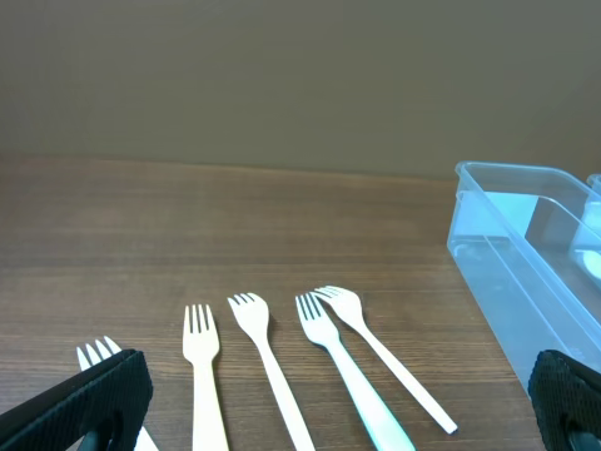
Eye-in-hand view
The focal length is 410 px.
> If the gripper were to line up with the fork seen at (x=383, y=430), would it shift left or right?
right
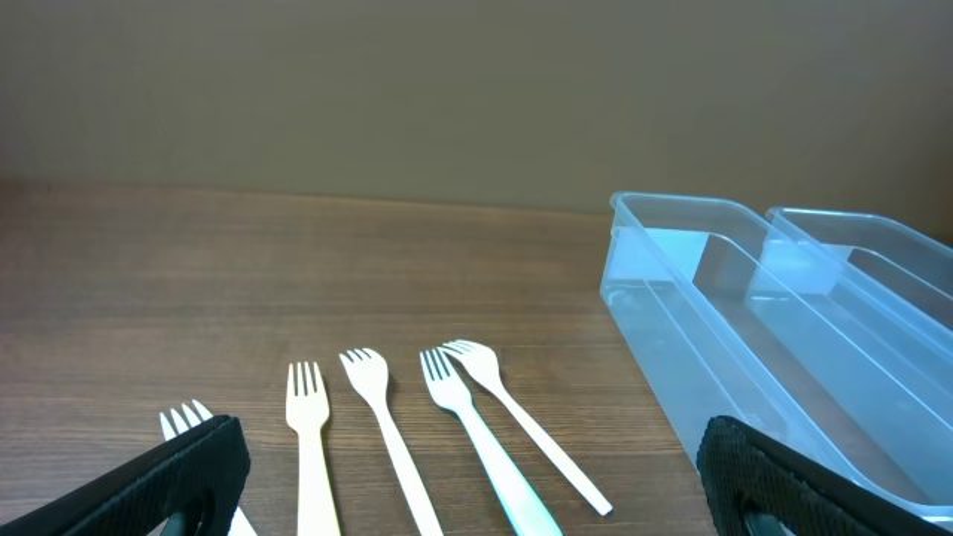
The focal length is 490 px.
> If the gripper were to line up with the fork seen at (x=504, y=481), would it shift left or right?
right
